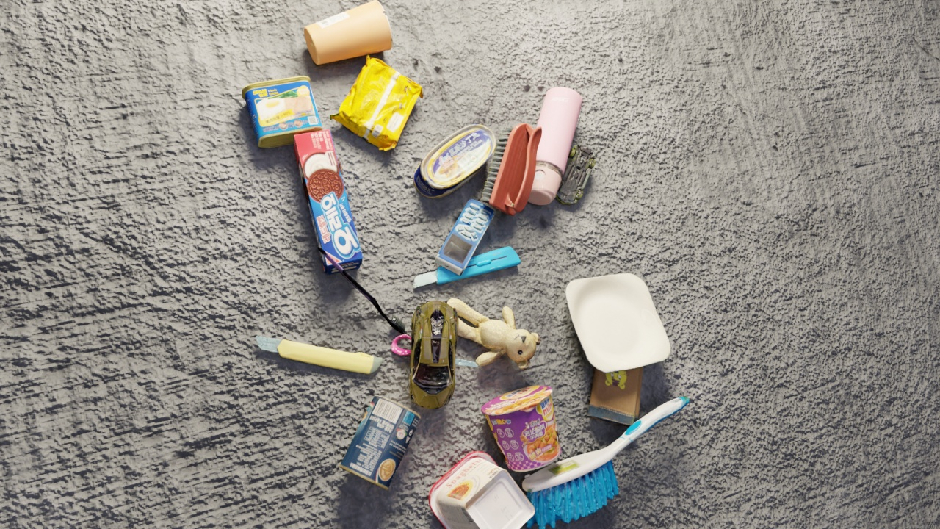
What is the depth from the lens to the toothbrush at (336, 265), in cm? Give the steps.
Opposite edges: (317, 247), (405, 334)
Actual size across the line of sight ~ 17.9 cm
Size in the image = sqrt((405 - 317)**2 + (334 - 247)**2) = 124 px
Focal length ~ 670 px
Depth = focal length * actual size / size in the image = 670 * 17.9 / 124 = 96.7 cm
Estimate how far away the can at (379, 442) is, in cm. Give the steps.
Opposite edges: (399, 404), (362, 478)
Actual size across the line of sight ~ 11.6 cm
Size in the image = sqrt((399 - 362)**2 + (478 - 404)**2) = 83 px
Depth = focal length * actual size / size in the image = 670 * 11.6 / 83 = 93.6 cm
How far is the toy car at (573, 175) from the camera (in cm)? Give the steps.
Opposite edges: (585, 148), (567, 205)
Actual size across the line of sight ~ 10.2 cm
Size in the image = sqrt((585 - 567)**2 + (205 - 148)**2) = 60 px
Depth = focal length * actual size / size in the image = 670 * 10.2 / 60 = 113.9 cm
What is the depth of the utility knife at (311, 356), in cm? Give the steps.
Opposite edges: (257, 345), (380, 366)
Actual size across the line of sight ~ 17.8 cm
Size in the image = sqrt((380 - 257)**2 + (366 - 345)**2) = 125 px
Depth = focal length * actual size / size in the image = 670 * 17.8 / 125 = 95.4 cm
